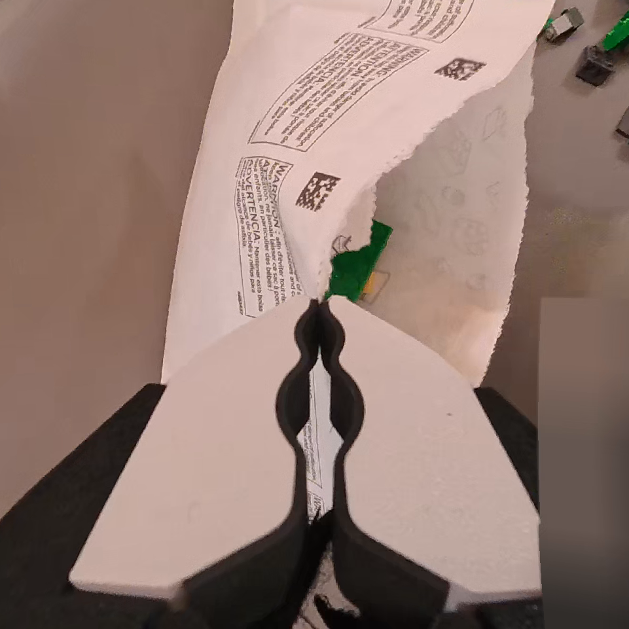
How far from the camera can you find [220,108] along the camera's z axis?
19.1 cm

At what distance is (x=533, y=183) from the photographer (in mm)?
302

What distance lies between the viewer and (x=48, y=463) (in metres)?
0.265

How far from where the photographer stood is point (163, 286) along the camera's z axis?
0.274m

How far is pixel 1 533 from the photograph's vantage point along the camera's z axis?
0.224 feet

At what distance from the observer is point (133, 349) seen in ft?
0.890

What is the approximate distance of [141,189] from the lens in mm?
273

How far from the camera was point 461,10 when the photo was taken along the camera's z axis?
0.548 ft

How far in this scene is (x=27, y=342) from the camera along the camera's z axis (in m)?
0.264
